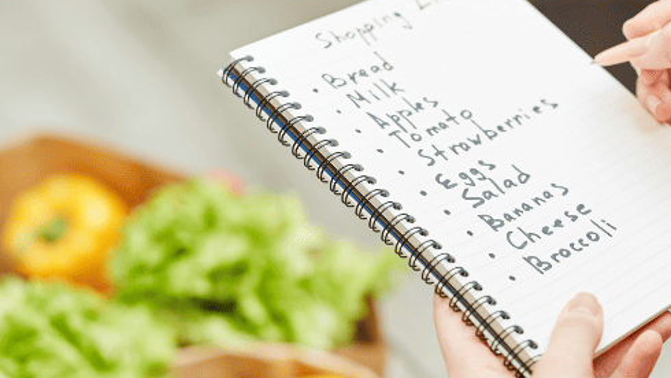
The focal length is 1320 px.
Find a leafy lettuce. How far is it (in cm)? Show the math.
Pixel: (244, 269)
Endpoints: (118, 247), (381, 293)
Apparent size = √((381 − 118)² + (293 − 247)²) = 267 px
Physical size ≈ 19.7 cm
Distance = focal length × physical size ÷ apparent size = 1320 × 19.7 ÷ 267 = 97.4 cm
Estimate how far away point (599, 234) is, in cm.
61.4
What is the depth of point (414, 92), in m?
0.63
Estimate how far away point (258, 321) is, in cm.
96.0
